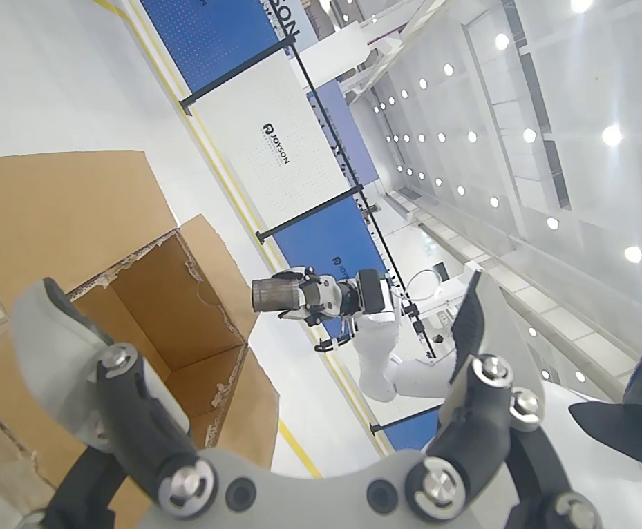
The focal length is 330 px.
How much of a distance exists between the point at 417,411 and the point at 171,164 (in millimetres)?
3822

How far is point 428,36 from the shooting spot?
678.1cm

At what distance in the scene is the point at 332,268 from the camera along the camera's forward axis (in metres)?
3.443

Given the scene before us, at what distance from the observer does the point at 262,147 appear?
9.852 feet

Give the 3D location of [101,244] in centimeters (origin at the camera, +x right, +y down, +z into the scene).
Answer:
(-22.5, -2.1, 32.8)

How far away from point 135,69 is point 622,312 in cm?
726.3

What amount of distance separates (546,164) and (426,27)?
371.7 centimetres

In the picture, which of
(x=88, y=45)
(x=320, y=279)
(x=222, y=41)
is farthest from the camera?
(x=222, y=41)

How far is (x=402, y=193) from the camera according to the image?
338.69 inches

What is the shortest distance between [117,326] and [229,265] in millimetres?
214

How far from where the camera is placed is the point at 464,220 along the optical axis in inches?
327.00

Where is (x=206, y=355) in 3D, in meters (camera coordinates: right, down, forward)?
(-0.204, 0.162, 0.586)

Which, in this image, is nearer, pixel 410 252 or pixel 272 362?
pixel 272 362

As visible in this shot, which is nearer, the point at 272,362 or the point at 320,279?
the point at 320,279

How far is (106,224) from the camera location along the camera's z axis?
342mm

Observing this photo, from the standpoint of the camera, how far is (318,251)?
11.085 feet

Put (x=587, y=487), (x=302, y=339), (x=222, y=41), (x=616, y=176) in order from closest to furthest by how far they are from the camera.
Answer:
(x=587, y=487) → (x=222, y=41) → (x=302, y=339) → (x=616, y=176)

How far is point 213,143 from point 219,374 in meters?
2.930

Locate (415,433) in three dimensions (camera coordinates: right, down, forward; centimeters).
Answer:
(117.7, 209.9, 409.8)

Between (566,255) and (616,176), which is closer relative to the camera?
(616,176)

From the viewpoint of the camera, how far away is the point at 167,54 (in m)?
2.723

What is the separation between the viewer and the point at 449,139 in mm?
7692

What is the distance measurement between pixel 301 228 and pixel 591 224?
496.5 cm
